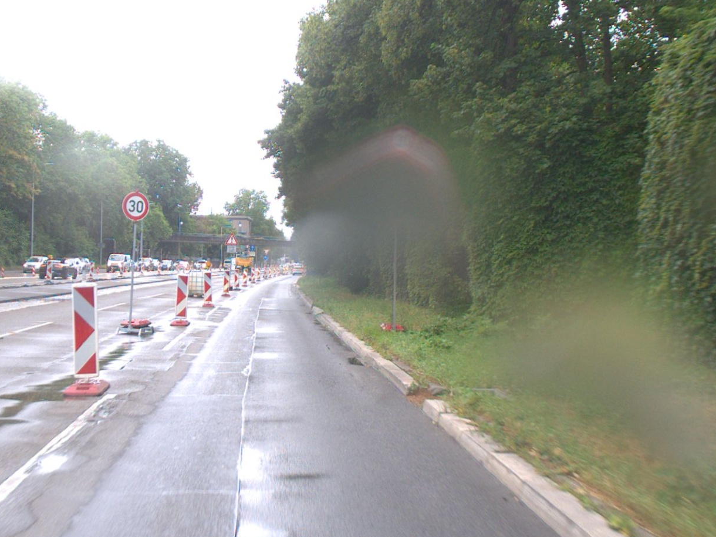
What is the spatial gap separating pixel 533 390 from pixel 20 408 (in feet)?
17.9

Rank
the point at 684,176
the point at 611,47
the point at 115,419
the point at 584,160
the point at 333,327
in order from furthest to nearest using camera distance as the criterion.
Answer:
the point at 611,47 → the point at 333,327 → the point at 584,160 → the point at 684,176 → the point at 115,419

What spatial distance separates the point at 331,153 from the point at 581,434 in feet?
112

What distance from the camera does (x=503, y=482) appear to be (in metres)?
7.16

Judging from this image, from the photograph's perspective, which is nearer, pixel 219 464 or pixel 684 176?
pixel 219 464

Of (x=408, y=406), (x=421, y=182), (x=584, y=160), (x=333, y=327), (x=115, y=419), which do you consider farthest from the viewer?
(x=421, y=182)

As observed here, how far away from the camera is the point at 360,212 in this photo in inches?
1546

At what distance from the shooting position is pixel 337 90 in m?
38.3

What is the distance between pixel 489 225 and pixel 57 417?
13592 mm

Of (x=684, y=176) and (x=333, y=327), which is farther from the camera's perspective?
(x=333, y=327)

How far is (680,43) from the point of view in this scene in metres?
13.0

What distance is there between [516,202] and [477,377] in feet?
29.1

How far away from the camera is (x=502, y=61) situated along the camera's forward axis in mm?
25256

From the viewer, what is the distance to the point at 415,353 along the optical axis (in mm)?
14570

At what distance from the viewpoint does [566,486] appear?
6368mm

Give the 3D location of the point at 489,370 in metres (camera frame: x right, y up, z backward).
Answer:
(1.73, -1.29, -12.71)

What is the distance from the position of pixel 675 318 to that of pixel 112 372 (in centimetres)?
721

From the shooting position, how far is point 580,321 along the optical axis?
1764 centimetres

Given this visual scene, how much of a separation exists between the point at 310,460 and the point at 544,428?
7.09 ft

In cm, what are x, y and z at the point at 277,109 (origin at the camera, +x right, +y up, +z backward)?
(-388, 727, -4532)

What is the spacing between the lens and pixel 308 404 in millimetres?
10668

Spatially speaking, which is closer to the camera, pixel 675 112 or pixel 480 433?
pixel 480 433

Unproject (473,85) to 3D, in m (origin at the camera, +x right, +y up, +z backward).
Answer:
(2.68, 4.06, -22.30)
